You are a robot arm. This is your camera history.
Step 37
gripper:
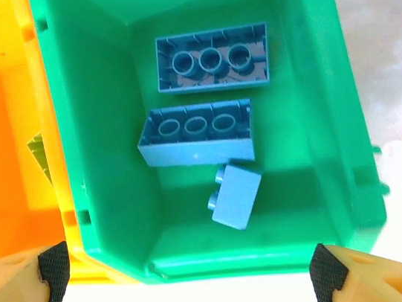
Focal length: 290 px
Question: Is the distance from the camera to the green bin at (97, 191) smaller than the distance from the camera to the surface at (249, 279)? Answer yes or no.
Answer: yes

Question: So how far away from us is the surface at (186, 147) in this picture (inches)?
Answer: 6.2

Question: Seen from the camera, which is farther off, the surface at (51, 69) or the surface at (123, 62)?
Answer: surface at (123, 62)

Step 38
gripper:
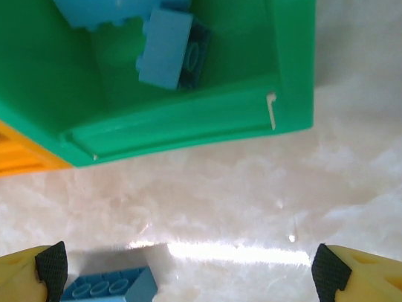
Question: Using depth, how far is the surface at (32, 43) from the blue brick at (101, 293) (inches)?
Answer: 6.0

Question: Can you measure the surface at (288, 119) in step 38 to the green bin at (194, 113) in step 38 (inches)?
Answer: 1.4

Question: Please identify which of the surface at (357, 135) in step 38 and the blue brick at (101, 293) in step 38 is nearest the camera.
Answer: surface at (357, 135) in step 38

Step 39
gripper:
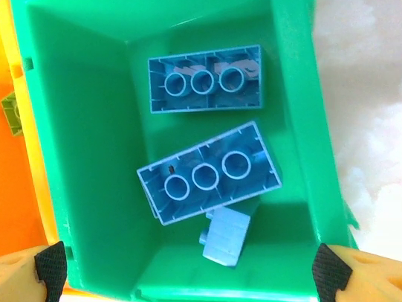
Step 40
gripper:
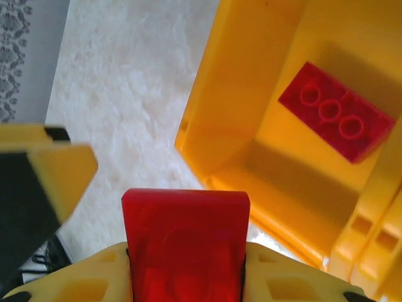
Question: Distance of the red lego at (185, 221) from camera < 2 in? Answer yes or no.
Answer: no

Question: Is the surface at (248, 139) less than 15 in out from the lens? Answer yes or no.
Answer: yes

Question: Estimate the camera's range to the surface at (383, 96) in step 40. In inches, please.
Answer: 7.2

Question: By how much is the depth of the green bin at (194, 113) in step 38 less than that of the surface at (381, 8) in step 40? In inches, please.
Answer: 2.5

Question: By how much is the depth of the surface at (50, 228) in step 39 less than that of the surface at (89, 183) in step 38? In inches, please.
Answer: 2.2

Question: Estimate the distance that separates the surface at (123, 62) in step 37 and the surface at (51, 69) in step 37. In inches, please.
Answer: 2.4

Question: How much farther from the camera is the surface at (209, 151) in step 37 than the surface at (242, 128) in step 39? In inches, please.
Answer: 1.0

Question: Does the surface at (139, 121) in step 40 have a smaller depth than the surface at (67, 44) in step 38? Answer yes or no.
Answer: no

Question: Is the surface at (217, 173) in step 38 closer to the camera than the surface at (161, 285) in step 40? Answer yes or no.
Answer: no

